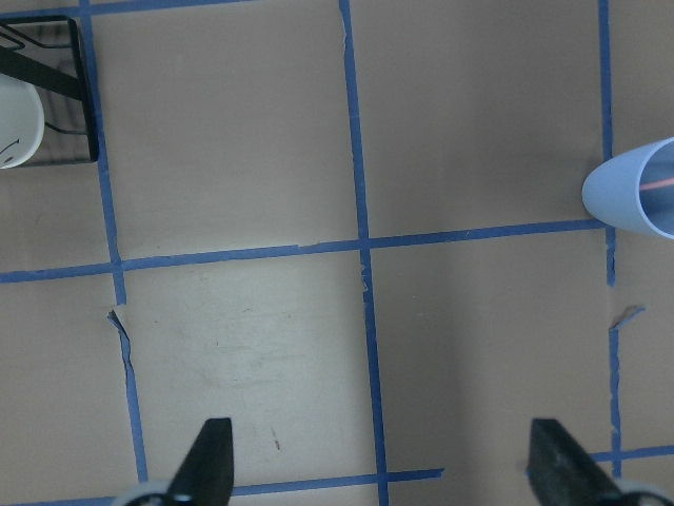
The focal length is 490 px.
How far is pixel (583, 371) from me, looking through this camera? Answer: approximately 0.492 m
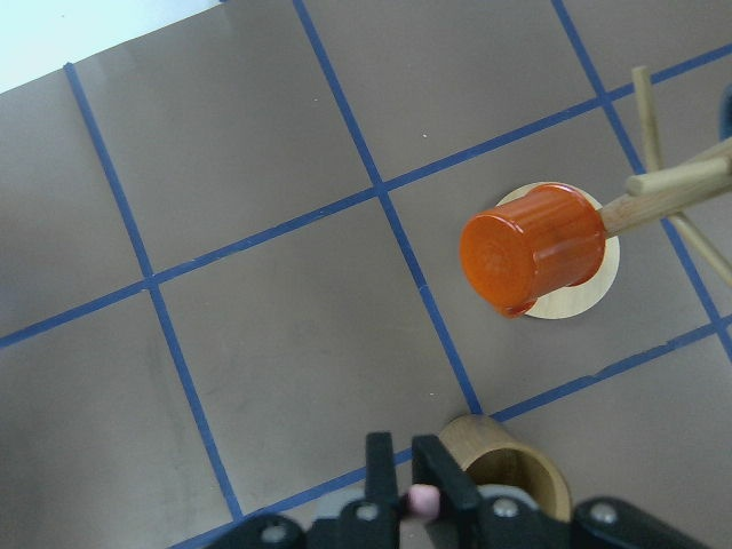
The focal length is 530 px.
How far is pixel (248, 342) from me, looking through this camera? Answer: approximately 0.501 m
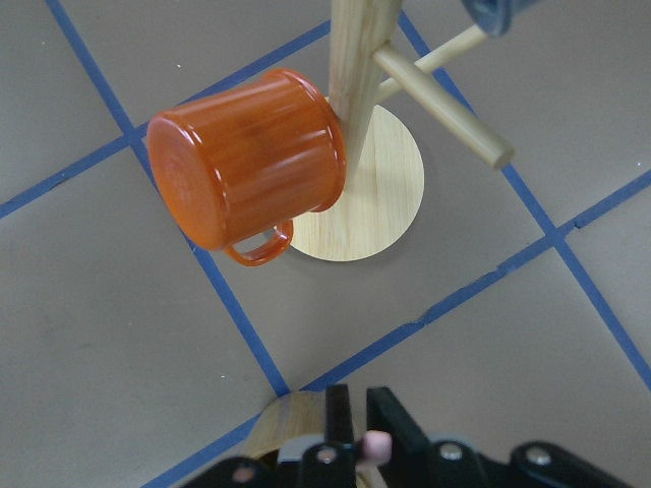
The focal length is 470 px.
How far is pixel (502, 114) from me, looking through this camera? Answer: approximately 0.379 m
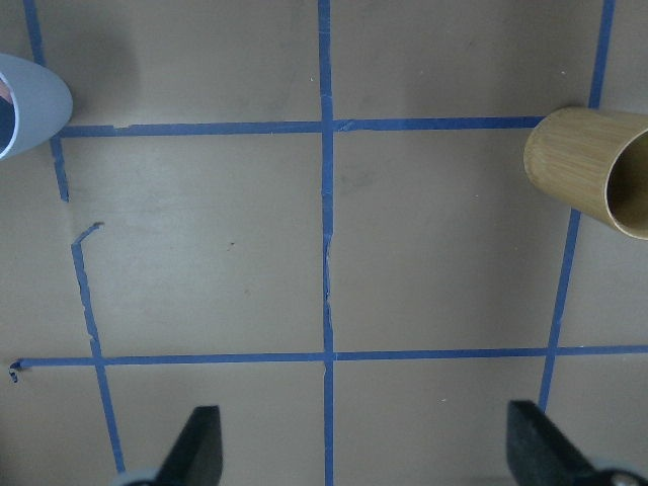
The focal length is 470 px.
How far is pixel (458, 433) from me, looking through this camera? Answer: approximately 0.542 m
